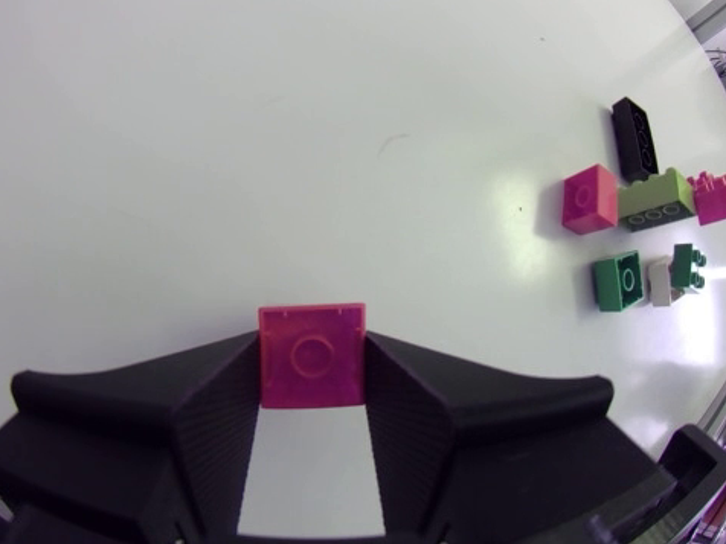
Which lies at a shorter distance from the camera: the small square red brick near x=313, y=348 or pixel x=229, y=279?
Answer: The small square red brick near x=313, y=348.
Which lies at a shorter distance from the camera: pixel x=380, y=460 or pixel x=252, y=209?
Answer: Pixel x=380, y=460.
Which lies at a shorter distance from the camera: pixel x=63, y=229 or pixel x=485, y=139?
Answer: Pixel x=63, y=229.
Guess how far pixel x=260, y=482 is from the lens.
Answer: Approx. 5.5 inches.
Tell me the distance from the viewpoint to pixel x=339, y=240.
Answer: Approx. 6.1 inches.
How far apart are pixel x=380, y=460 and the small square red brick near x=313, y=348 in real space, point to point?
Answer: Approx. 1.5 inches.
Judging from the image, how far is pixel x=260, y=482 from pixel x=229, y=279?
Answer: Approx. 3.9 inches.
